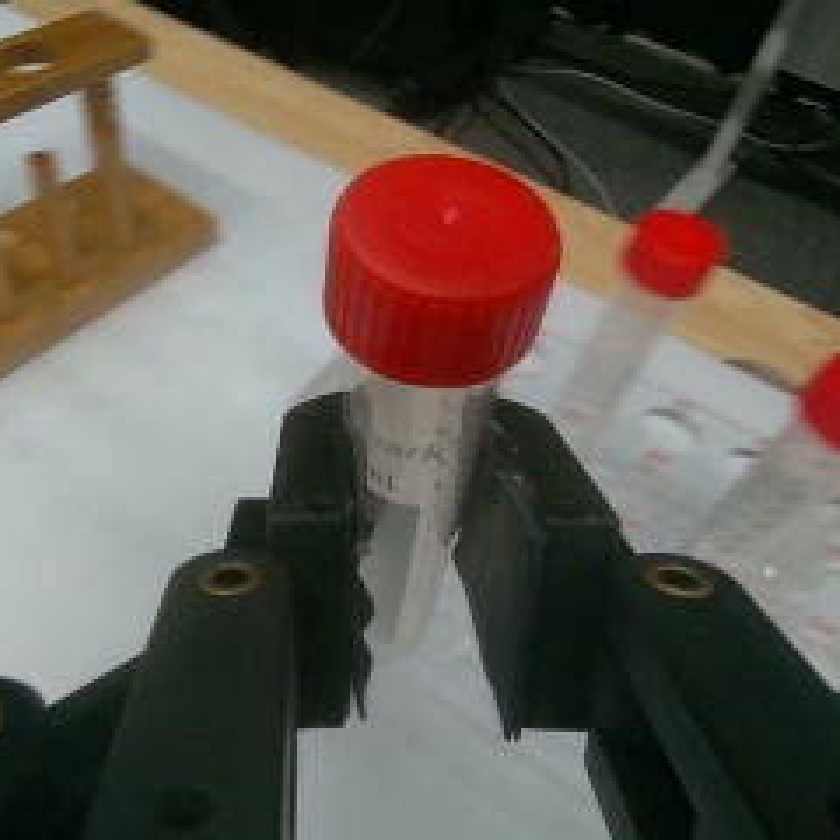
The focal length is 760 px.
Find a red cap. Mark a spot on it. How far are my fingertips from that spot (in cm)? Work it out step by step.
Where the fingertips would meet: at (395, 463), depth ≈ 11.2 cm
Red cap: at (446, 250), depth ≈ 5.4 cm
Forward = object depth - fingertip depth = 5.4 - 11.2 = -5.8 cm
Right of the fingertips ≈ -0.1 cm
Down from the fingertips ≈ -1.8 cm
Total distance = sqrt(forward^2 + right^2 + down^2) = sqrt((-5.8)^2 + (-0.1)^2 + (-1.8)^2) = 6.1 cm
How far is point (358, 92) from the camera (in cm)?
159.8
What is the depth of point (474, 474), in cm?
8.8
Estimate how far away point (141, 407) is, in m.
0.29
